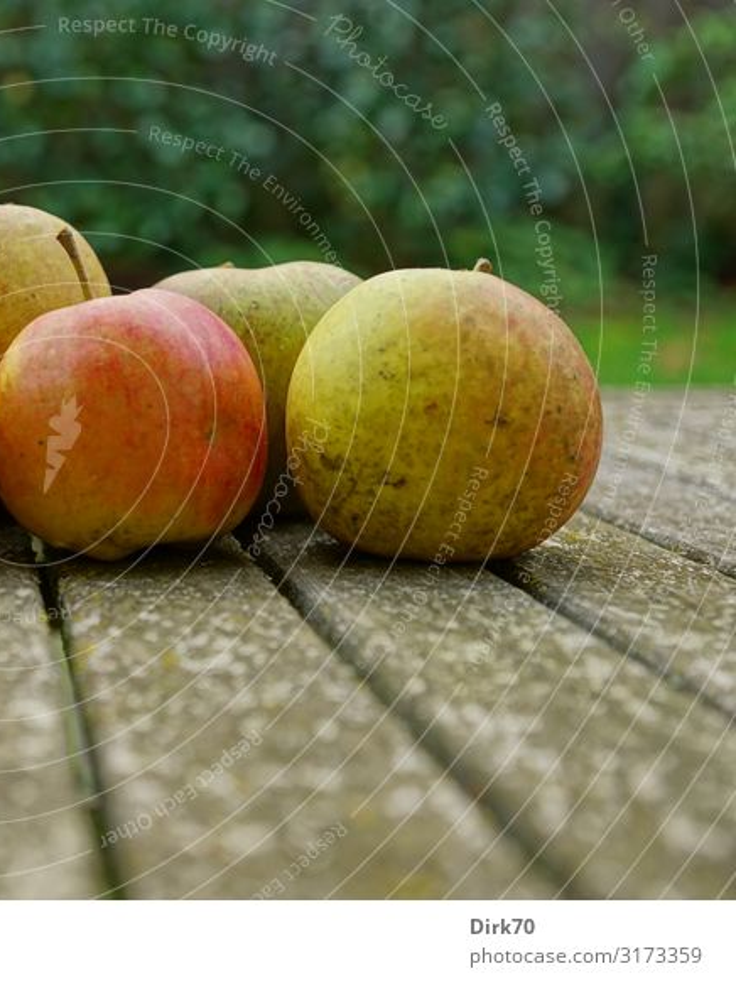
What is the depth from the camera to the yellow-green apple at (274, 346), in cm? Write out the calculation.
Edge pixels: (265, 265), (265, 495)
True size across the view ≈ 6.0 cm
Size in pixels = 495 - 265 = 230 px
Focal length ≈ 2910 px
Distance from the camera = focal length * true size / size in pixels = 2910 * 6.0 / 230 = 75.9 cm
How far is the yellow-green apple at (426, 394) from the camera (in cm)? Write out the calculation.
Edge pixels: (286, 412), (602, 412)
True size across the view ≈ 7.5 cm
Size in pixels = 602 - 286 = 316 px
Distance from the camera = focal length * true size / size in pixels = 2910 * 7.5 / 316 = 69.1 cm
